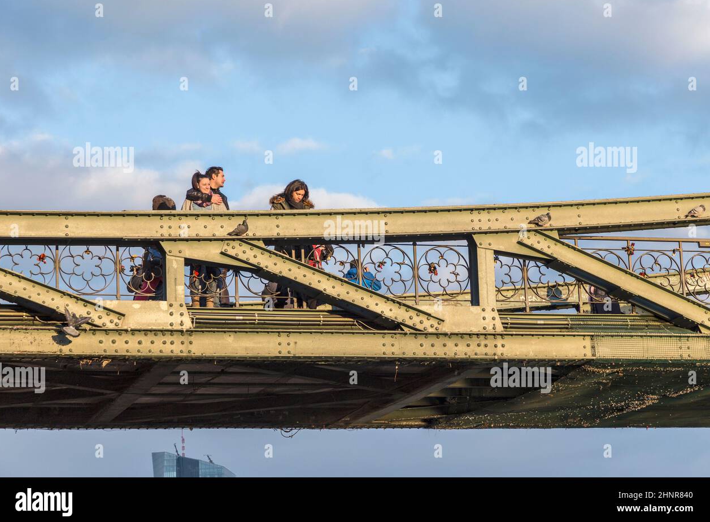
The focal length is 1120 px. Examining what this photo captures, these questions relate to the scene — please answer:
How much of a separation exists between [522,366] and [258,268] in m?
4.38

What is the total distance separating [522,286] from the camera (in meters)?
19.1

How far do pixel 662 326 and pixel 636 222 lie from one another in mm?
1721

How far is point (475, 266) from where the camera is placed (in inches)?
667

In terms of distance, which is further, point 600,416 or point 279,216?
point 600,416

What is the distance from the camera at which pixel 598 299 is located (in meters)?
18.0

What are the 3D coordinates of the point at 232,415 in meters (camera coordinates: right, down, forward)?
(-2.55, 3.21, 23.38)

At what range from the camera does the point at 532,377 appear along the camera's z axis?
735 inches

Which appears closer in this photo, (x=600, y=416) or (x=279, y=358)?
(x=279, y=358)

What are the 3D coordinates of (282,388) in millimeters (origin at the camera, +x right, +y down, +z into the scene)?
(-1366, 2416, 21241)

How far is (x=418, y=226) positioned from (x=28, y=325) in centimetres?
579

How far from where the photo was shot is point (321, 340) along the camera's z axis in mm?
16331

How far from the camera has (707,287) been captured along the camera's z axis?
24.8 m

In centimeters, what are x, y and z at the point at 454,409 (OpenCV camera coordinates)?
(209, 311, 2353)

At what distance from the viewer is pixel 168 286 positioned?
16093 millimetres

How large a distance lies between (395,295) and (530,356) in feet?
10.5

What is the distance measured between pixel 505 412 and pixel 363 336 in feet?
25.5

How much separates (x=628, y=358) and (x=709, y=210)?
2.70 m

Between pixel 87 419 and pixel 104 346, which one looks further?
pixel 87 419

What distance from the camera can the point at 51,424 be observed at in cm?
2219

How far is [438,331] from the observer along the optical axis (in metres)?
16.6
